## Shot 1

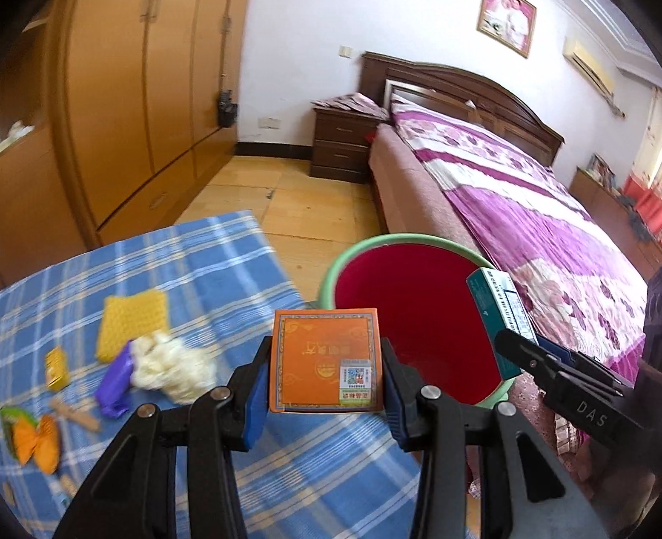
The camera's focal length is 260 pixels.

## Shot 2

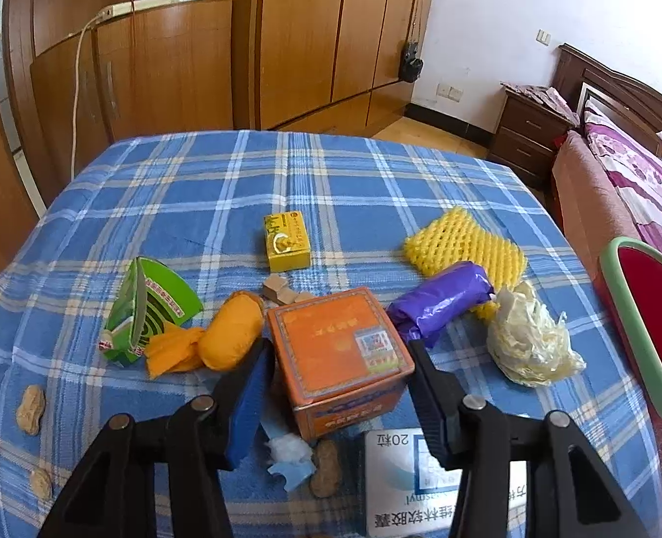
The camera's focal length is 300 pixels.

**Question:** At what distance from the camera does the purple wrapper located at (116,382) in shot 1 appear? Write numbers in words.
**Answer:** fourteen centimetres

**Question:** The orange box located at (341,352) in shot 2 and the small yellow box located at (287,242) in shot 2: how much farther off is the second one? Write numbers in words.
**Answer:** eight centimetres

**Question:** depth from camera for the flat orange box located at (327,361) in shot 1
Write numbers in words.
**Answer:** ten centimetres

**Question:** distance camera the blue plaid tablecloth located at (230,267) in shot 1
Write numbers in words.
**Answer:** thirty centimetres

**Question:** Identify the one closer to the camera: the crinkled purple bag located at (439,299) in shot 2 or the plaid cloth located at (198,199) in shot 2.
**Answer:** the crinkled purple bag

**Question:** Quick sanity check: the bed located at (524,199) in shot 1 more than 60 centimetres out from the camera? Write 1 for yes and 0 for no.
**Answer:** 1

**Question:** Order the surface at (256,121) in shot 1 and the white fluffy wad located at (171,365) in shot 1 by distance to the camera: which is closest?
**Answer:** the white fluffy wad located at (171,365) in shot 1

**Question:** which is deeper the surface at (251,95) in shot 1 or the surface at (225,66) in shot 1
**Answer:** the surface at (251,95) in shot 1

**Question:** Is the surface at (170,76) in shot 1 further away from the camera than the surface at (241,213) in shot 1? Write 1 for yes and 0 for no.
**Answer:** 1

